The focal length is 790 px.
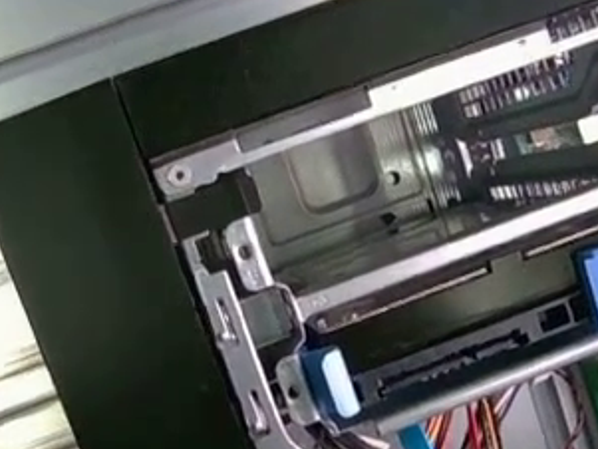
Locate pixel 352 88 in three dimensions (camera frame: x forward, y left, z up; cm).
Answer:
(17.8, -1.1, 3.0)

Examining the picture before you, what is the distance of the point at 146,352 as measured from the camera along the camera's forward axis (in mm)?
169

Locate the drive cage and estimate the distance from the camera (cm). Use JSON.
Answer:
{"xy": [259, 326], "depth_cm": 19.5}

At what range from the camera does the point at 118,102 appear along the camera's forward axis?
167mm

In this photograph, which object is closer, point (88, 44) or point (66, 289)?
point (66, 289)

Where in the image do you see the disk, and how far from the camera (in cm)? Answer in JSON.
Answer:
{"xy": [465, 352], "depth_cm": 20.3}

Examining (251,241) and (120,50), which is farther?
(120,50)

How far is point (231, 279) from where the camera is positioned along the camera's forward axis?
188mm

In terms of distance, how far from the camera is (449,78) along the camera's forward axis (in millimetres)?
187

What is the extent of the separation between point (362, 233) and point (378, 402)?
0.150 meters

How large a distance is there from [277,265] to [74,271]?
0.182 meters

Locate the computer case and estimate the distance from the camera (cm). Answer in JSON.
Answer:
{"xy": [88, 338], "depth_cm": 16.7}

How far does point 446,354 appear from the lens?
201 millimetres

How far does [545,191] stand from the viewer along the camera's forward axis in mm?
286

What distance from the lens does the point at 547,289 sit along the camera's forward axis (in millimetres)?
206

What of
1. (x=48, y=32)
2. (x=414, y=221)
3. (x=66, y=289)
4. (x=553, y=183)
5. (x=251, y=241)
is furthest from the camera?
(x=414, y=221)

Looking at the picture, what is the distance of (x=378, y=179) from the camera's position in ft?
1.158

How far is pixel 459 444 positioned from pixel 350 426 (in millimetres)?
128

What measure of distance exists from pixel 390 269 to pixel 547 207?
0.142ft

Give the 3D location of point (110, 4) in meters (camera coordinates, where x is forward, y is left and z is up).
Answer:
(0.337, 0.081, 0.094)
